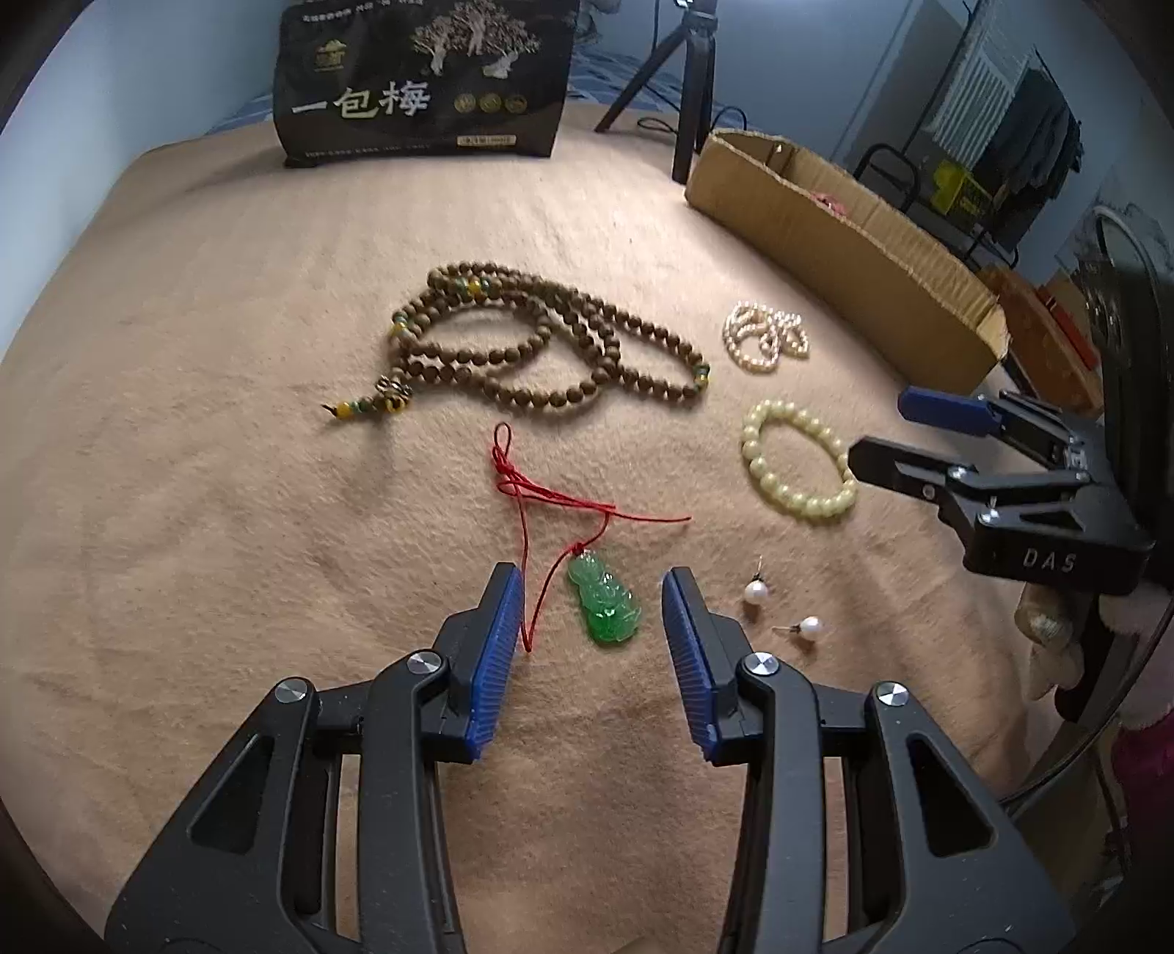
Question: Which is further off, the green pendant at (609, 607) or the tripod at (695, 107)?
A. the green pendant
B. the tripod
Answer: B

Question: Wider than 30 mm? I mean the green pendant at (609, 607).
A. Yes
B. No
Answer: B

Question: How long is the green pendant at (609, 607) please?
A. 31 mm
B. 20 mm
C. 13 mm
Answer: A

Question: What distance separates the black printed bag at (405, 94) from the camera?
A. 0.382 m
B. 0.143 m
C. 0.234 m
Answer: C

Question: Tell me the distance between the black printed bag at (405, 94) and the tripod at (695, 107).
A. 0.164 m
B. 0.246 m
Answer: B

